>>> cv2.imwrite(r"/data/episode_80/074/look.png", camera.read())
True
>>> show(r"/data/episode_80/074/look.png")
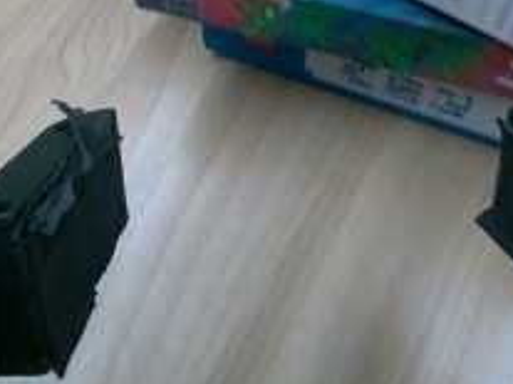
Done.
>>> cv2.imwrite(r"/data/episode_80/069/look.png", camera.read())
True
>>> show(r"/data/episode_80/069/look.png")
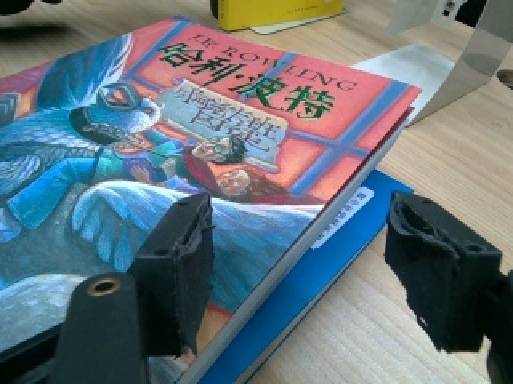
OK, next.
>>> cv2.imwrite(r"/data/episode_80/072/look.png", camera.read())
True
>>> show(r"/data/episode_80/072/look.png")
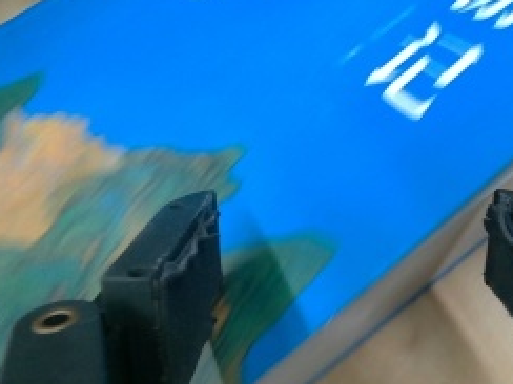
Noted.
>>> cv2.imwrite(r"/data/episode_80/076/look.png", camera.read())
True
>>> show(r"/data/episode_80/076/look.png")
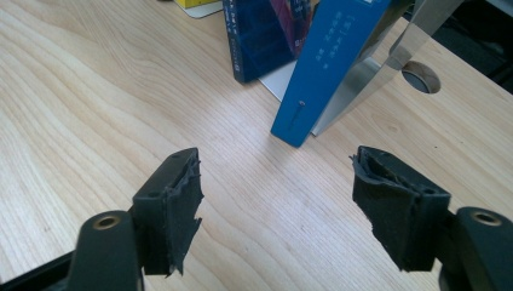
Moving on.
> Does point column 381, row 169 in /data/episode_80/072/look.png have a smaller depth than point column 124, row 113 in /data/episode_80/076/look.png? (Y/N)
Y.
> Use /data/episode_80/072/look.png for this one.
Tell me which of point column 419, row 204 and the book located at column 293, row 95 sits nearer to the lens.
Point column 419, row 204.
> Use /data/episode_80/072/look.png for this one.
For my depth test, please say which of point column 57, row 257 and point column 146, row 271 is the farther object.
Point column 57, row 257.
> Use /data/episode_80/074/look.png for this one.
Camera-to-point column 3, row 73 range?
Approx. 7.0 in.
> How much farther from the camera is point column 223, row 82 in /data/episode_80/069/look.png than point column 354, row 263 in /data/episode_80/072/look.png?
3.9 in.
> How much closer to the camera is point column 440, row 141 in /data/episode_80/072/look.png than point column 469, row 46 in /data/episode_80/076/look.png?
58.5 in.
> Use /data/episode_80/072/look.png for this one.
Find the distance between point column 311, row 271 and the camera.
Approx. 3.4 in.
